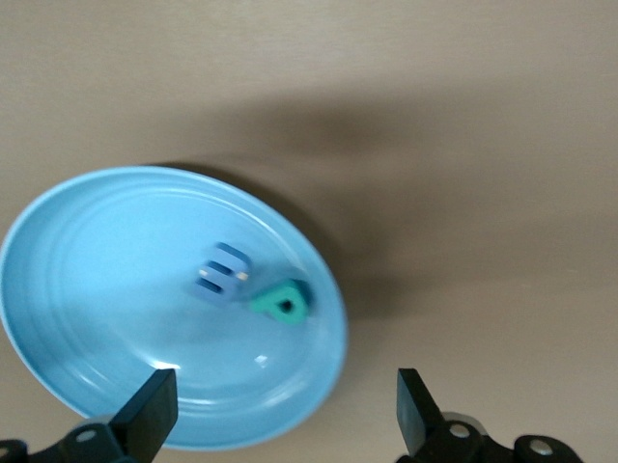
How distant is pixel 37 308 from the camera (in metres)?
0.218

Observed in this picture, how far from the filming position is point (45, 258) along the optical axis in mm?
208

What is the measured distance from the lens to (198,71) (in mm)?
182

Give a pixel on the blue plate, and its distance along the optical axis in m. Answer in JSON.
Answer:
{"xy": [87, 290], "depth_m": 0.223}

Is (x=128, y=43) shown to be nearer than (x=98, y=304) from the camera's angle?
Yes

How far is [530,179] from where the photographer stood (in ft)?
0.656

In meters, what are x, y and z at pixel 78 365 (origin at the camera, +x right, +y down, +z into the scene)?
(-0.149, 0.083, 0.237)

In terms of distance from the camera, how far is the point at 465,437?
0.330ft

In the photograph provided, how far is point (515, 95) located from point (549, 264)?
4.04 inches

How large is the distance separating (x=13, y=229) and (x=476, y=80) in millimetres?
243

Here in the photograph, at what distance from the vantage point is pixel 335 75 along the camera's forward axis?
181mm

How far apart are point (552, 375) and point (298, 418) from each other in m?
0.175

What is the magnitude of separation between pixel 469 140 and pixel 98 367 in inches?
10.40

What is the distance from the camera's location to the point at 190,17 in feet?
0.567

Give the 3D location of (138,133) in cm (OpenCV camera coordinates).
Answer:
(-9.0, -5.3, 19.4)

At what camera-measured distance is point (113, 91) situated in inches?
7.32

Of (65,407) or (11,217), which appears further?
(65,407)
